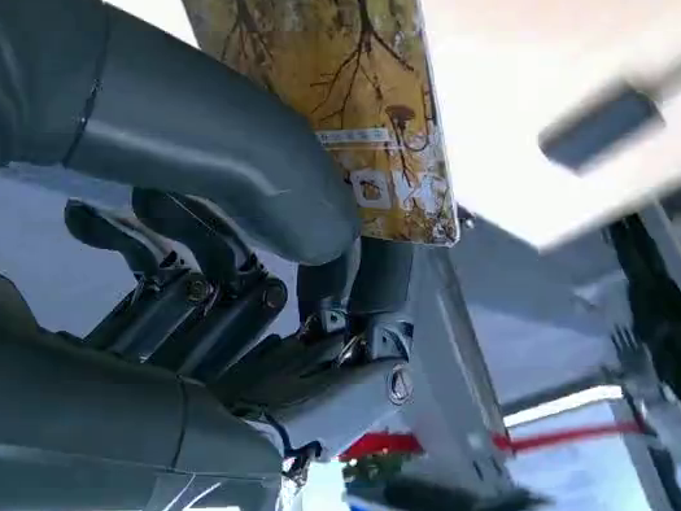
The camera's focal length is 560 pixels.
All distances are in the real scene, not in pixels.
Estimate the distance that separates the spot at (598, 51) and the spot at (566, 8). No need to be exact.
Roughly 0.05 meters in a straight line.
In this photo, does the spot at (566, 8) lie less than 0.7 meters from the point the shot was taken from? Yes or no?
yes
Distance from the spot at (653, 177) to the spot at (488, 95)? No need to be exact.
Roughly 0.24 meters.
